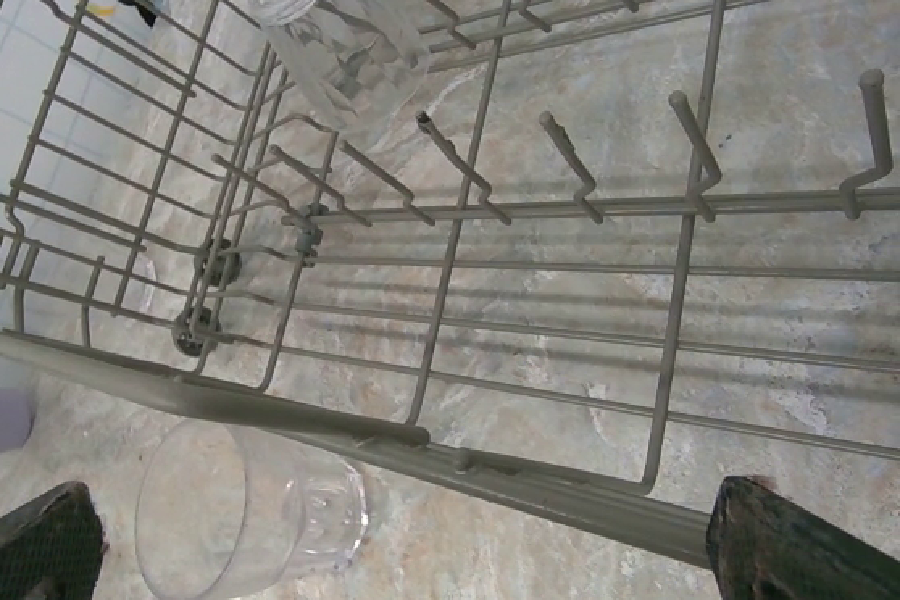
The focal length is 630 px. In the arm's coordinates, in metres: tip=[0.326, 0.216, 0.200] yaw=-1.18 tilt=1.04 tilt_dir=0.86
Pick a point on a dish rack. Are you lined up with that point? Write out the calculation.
Dish rack: pixel (352, 421)
Going straight down, the gripper lands at: (516, 525)
Offset right in the picture ≈ -0.037 m
Offset up in the picture ≈ 0.024 m
Picture right, in the arm's axes = (cos(yaw), sin(yaw)) = (cos(-1.18), sin(-1.18)) = (0.381, -0.925)
Picture up, in the arm's axes = (-sin(yaw), cos(yaw)) = (0.925, 0.381)
Move = offset right * picture right + offset up * picture up = -0.037 * (0.381, -0.925) + 0.024 * (0.925, 0.381) = (0.008, 0.043) m
New position = tip + move = (0.326, 0.216) + (0.008, 0.043) = (0.334, 0.259) m
Length of the move = sqrt(0.008^2 + 0.043^2) = 0.044 m
Lined up (within 0.02 m)? 0.044 >= 0.02, so no
